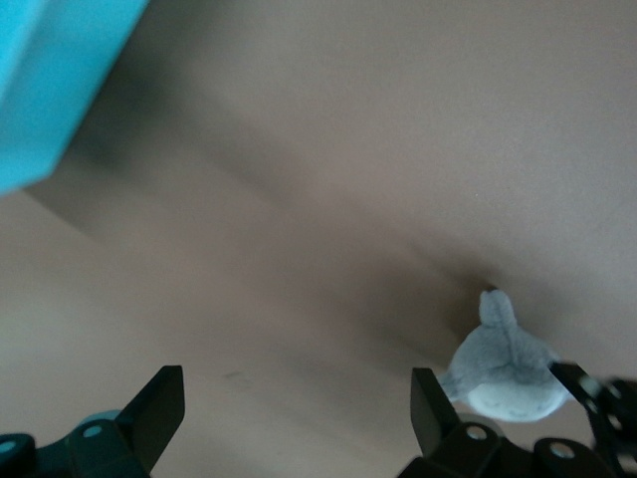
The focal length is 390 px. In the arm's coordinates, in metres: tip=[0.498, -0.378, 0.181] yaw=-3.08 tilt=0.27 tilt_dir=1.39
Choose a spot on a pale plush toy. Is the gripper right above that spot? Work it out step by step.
Pale plush toy: at (499, 373)
Where the gripper would land: (322, 240)
Gap right in the image: about 0.141 m
Gap up in the image: about -0.090 m
Image right, in the arm's axes = (cos(yaw), sin(yaw)) = (cos(-3.08), sin(-3.08)) = (-0.998, -0.062)
Image up, in the arm's axes = (-sin(yaw), cos(yaw)) = (0.062, -0.998)
Move = gap right * image right + gap up * image up = 0.141 * (-0.998, -0.062) + (-0.090) * (0.062, -0.998) = (-0.146, 0.081) m
Target = tip + move = (0.498, -0.378) + (-0.146, 0.081) = (0.352, -0.297) m
Length of the move = sqrt((-0.146)^2 + 0.081^2) = 0.167 m
Lined up (within 0.02 m)? 0.167 >= 0.02, so no
